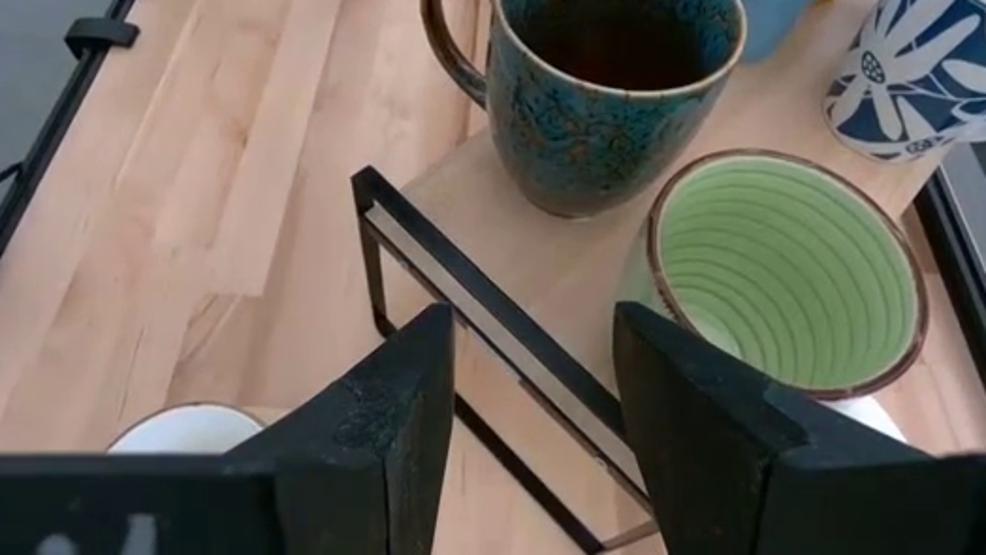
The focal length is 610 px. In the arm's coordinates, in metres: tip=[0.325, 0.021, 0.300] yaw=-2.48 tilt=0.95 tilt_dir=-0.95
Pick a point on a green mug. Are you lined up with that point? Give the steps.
Green mug: pixel (774, 262)
Where the gripper would land, going straight down: (466, 537)
Offset right in the image: about 0.107 m
Offset up in the image: about 0.070 m
Image right, in the arm's axes = (cos(yaw), sin(yaw)) = (cos(-2.48), sin(-2.48)) = (-0.789, -0.614)
Image up, in the arm's axes = (-sin(yaw), cos(yaw)) = (0.614, -0.789)
Move = offset right * image right + offset up * image up = 0.107 * (-0.789, -0.614) + 0.070 * (0.614, -0.789) = (-0.041, -0.121) m
New position = tip + move = (0.325, 0.021) + (-0.041, -0.121) = (0.284, -0.100) m
Length of the move = sqrt((-0.041)^2 + (-0.121)^2) = 0.128 m
Lined up (within 0.02 m)? 0.128 >= 0.02, so no
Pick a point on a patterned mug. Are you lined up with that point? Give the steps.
Patterned mug: pixel (979, 19)
Where the gripper would land, going straight down: (466, 537)
Offset right in the image: about 0.211 m
Offset up in the image: about 0.177 m
Image right, in the arm's axes = (cos(yaw), sin(yaw)) = (cos(-2.48), sin(-2.48)) = (-0.789, -0.614)
Image up, in the arm's axes = (-sin(yaw), cos(yaw)) = (0.614, -0.789)
Move = offset right * image right + offset up * image up = 0.211 * (-0.789, -0.614) + 0.177 * (0.614, -0.789) = (-0.058, -0.269) m
New position = tip + move = (0.325, 0.021) + (-0.058, -0.269) = (0.267, -0.248) m
Length of the move = sqrt((-0.058)^2 + (-0.269)^2) = 0.275 m
Lined up (within 0.02 m)? 0.275 >= 0.02, so no
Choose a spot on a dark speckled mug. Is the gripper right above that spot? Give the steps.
Dark speckled mug: pixel (620, 19)
Where the gripper would land, going straight down: (466, 537)
Offset right in the image: about 0.057 m
Offset up in the image: about 0.187 m
Image right, in the arm's axes = (cos(yaw), sin(yaw)) = (cos(-2.48), sin(-2.48)) = (-0.789, -0.614)
Image up, in the arm's axes = (-sin(yaw), cos(yaw)) = (0.614, -0.789)
Move = offset right * image right + offset up * image up = 0.057 * (-0.789, -0.614) + 0.187 * (0.614, -0.789) = (0.070, -0.183) m
New position = tip + move = (0.325, 0.021) + (0.070, -0.183) = (0.395, -0.162) m
Length of the move = sqrt(0.070^2 + (-0.183)^2) = 0.196 m
Lined up (within 0.02 m)? 0.196 >= 0.02, so no
